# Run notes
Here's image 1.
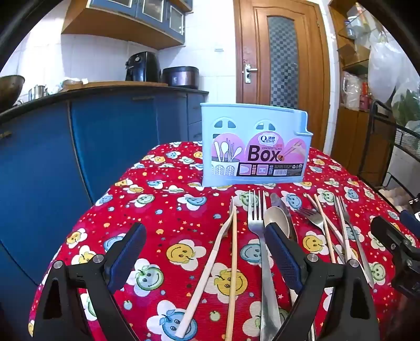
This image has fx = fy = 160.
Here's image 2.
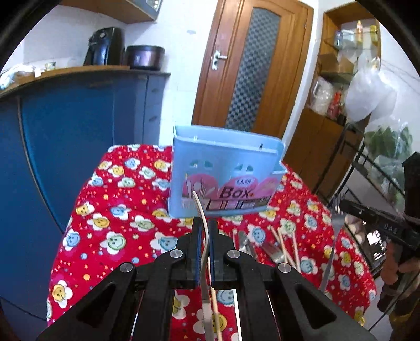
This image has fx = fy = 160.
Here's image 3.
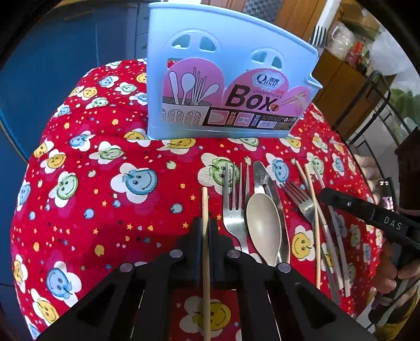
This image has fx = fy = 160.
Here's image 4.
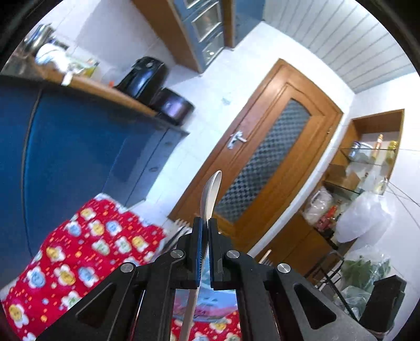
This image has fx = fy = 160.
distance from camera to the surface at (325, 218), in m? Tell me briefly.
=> I'd say 0.900 metres.
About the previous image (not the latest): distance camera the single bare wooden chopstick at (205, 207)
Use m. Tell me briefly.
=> It's 0.129 metres away.
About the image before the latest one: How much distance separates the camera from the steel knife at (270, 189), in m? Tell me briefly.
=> Around 0.143 metres.
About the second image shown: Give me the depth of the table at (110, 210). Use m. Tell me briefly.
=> Maybe 0.237 metres.
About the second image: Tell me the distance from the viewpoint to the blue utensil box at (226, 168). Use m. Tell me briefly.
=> It's roughly 0.212 metres from the lens.
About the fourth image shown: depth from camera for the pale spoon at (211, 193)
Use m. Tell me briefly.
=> I'd say 0.139 metres.
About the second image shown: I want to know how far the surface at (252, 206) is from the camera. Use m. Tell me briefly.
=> 0.280 metres.
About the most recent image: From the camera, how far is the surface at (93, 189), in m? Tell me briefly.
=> Roughly 0.619 metres.
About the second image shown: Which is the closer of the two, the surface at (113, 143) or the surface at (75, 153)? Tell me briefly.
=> The surface at (75, 153) sits closer.
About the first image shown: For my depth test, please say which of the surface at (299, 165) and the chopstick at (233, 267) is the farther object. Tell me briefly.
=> The surface at (299, 165), by depth.
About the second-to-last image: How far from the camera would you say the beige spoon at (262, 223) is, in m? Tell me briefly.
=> 0.128 metres from the camera.
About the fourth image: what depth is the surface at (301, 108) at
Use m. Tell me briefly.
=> Looks like 1.203 metres.
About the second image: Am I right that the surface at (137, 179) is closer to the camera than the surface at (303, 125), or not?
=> yep
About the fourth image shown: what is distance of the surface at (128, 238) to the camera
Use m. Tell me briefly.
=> 0.331 metres or so.
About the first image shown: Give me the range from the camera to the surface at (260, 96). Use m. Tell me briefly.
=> It's 1.199 metres away.
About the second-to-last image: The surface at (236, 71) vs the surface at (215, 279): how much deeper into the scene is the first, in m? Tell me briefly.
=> My estimate is 0.040 metres.
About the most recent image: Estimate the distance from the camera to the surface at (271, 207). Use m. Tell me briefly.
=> Close to 1.396 metres.
